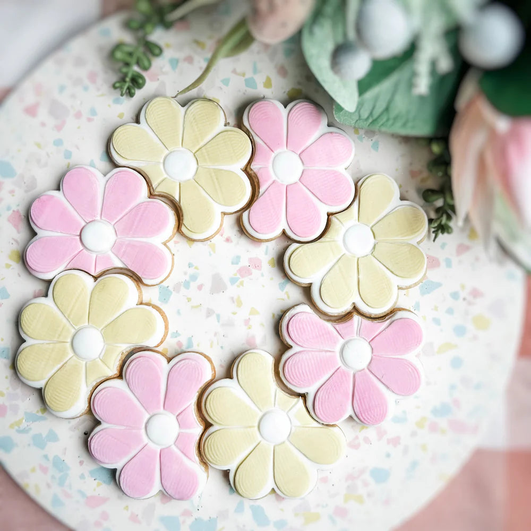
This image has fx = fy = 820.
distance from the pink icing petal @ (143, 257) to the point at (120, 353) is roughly 1.9 inches
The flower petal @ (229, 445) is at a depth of 15.5 inches.
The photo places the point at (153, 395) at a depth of 15.6 inches.
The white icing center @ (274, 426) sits 15.6 inches from the camera.
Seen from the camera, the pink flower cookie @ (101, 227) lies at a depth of 15.6 inches.
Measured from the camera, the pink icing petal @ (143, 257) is 15.6 inches away.
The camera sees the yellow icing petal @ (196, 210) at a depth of 15.7 inches.
